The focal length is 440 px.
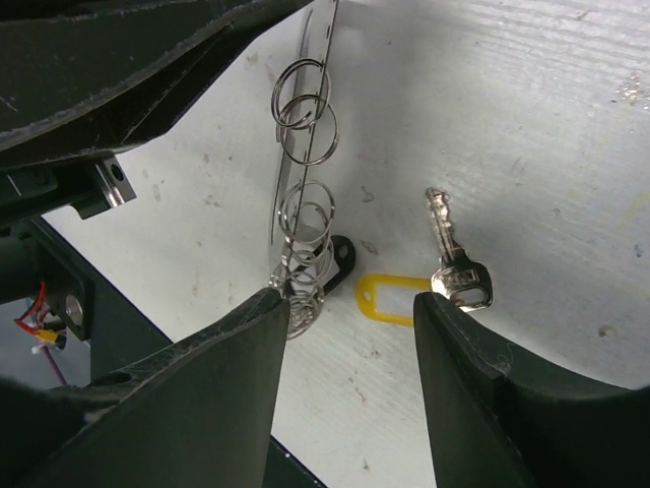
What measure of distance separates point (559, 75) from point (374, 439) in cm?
19.1

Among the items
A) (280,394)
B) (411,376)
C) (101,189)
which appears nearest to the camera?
(101,189)

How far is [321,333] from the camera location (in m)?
0.239

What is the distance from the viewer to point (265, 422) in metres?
0.119

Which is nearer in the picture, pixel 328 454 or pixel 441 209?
pixel 441 209

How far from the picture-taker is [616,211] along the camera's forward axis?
0.140 metres

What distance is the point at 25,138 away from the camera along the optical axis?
8.1cm

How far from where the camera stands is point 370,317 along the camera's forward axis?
0.216 meters

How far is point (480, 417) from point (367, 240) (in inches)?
5.58

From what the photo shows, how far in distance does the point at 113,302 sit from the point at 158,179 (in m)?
0.144

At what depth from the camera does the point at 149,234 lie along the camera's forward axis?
1.077ft

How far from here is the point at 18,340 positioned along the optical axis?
0.579 metres

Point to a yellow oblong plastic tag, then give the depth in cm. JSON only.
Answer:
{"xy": [391, 301], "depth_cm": 20.6}

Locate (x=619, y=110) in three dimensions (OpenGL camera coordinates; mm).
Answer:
(94, 43, -133)

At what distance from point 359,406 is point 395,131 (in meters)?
0.142

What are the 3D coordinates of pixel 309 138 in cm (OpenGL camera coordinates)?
(-0.7, 5.1, -21.6)

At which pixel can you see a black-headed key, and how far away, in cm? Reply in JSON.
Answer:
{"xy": [464, 282], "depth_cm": 17.8}

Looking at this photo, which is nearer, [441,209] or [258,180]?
[441,209]

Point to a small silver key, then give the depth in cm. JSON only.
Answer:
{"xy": [450, 255], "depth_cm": 18.0}

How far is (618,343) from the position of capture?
0.148m
